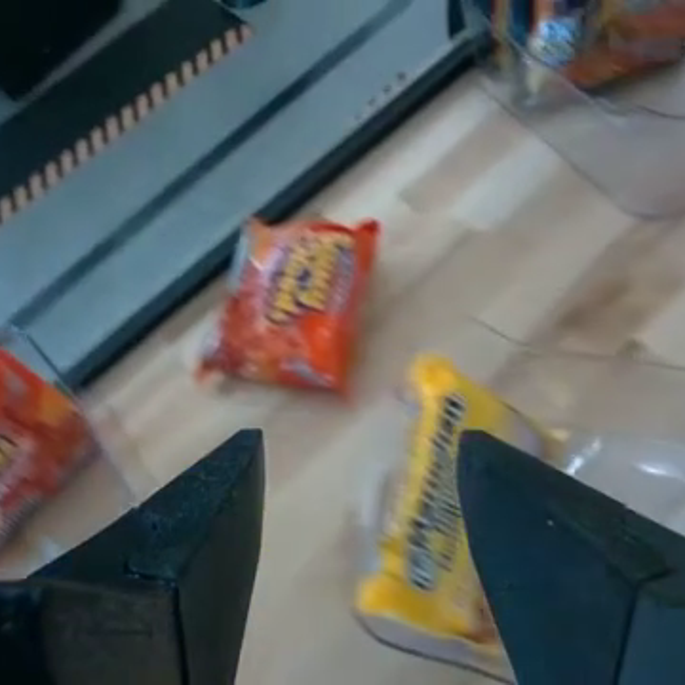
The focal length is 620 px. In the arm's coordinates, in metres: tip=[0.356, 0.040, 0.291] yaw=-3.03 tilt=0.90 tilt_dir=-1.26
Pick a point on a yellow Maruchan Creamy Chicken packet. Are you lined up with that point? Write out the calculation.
Yellow Maruchan Creamy Chicken packet: at (421, 602)
Spot straight below the gripper: (444, 612)
Offset right in the image ≈ -0.010 m
Offset up in the image ≈ 0.003 m
Image right, in the arm's axes = (cos(yaw), sin(yaw)) = (cos(-3.03), sin(-3.03)) = (-0.994, -0.111)
Image up, in the arm's axes = (-sin(yaw), cos(yaw)) = (0.111, -0.994)
Move = offset right · image right + offset up · image up = -0.010 · (-0.994, -0.111) + 0.003 · (0.111, -0.994) = (0.010, -0.002) m
New position = tip + move = (0.356, 0.040) + (0.010, -0.002) = (0.366, 0.038) m
Distance to move = √(0.010² + (-0.002)²) = 0.010 m
Lined up (within 0.02 m)? 0.010 < 0.02, so yes
